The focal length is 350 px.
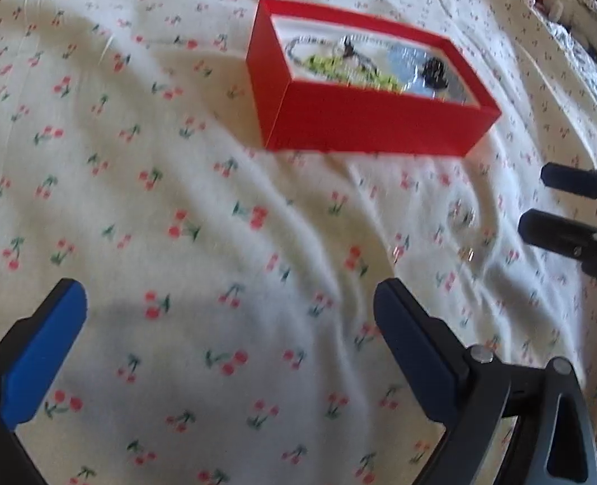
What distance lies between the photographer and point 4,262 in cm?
12.5

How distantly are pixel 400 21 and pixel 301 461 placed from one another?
1.268ft

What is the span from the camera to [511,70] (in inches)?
14.35

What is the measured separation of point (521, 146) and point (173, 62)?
0.338m

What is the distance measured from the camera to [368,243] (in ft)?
0.636

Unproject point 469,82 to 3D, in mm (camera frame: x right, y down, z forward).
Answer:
(149, -122, 238)

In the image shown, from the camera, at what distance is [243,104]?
210 mm

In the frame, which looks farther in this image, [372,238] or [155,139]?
[372,238]

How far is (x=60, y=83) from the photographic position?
165 millimetres

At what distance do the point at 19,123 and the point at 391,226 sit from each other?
0.238 m

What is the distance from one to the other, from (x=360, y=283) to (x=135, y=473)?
0.478 feet

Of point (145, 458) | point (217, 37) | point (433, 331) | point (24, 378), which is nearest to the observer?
point (24, 378)

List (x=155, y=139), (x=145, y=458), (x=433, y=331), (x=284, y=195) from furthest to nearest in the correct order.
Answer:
(x=284, y=195) → (x=155, y=139) → (x=145, y=458) → (x=433, y=331)

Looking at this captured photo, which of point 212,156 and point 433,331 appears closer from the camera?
point 433,331

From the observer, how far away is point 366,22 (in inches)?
8.62

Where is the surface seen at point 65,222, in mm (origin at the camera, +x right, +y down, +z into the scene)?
(-114, -6, 142)

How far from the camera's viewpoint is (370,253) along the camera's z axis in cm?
19.3

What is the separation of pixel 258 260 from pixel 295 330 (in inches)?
1.53

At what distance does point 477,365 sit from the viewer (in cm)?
7.3

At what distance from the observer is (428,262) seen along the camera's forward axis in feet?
0.675

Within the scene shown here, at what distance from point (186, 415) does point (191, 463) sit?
0.076 ft

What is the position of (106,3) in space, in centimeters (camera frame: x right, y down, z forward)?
(-14.9, -19.2, 19.7)

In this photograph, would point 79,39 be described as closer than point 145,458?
No
